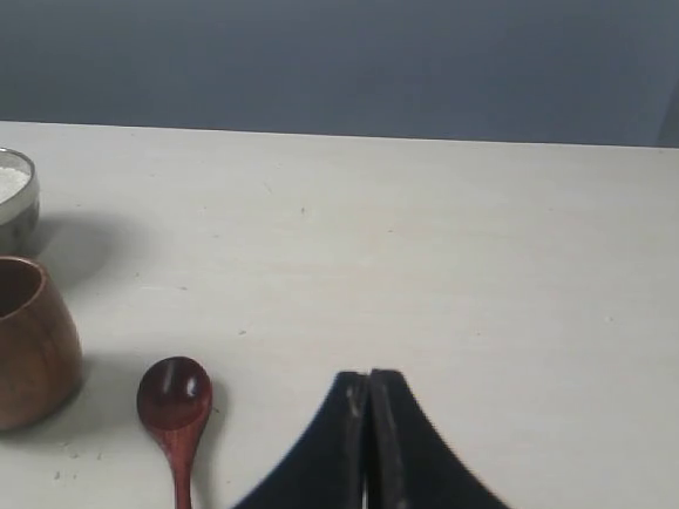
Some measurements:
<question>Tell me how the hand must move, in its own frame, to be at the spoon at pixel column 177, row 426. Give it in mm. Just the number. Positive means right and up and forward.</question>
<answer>-104, -124, 164</answer>
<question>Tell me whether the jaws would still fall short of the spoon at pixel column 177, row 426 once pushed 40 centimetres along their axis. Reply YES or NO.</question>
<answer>NO</answer>
